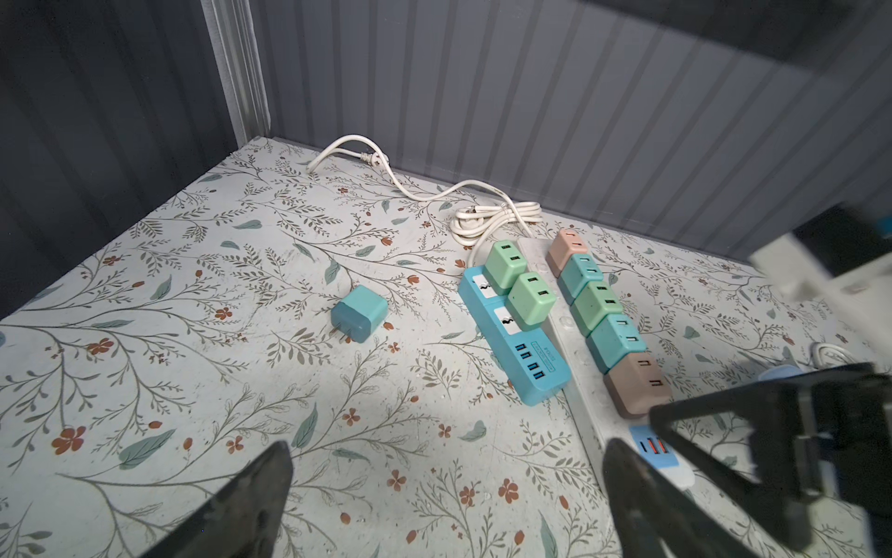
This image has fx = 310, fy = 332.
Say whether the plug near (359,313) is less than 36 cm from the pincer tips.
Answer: Yes.
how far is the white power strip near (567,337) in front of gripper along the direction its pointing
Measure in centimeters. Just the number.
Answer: 21.8
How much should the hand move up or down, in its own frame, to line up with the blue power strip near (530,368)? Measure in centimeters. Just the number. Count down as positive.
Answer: +12.5
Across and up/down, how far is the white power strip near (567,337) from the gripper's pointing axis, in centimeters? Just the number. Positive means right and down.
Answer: (+13.6, +12.1)
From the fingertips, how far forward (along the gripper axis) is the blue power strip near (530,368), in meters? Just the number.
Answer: 0.178
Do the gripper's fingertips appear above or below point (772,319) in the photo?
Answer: Below.
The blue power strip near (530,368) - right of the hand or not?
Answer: Yes.
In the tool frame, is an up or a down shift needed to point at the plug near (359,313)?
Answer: down
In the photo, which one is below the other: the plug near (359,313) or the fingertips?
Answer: The fingertips.
